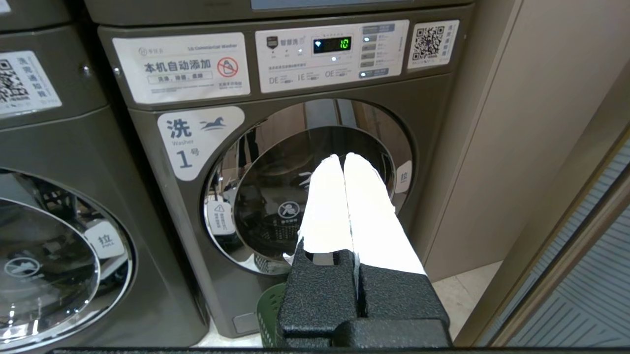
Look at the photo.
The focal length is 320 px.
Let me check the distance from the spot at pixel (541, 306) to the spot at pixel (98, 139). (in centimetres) Straight line: 85.0 centimetres.
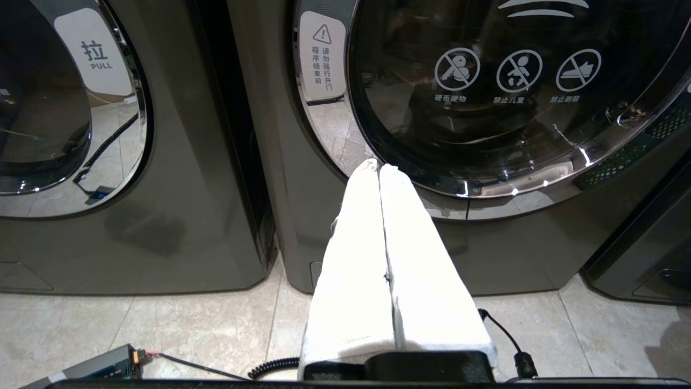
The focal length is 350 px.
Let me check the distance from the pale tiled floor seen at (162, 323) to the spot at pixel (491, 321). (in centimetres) Straight line: 72.2 centimetres.
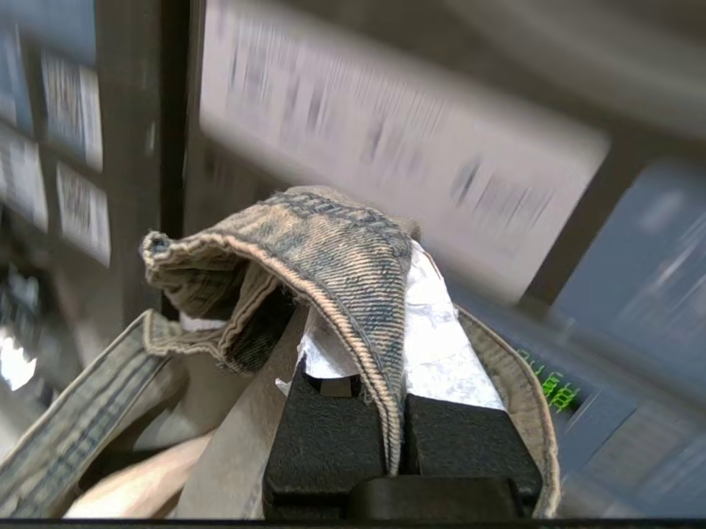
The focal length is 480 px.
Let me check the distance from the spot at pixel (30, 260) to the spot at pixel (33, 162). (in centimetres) Straight line: 21.8 centimetres.
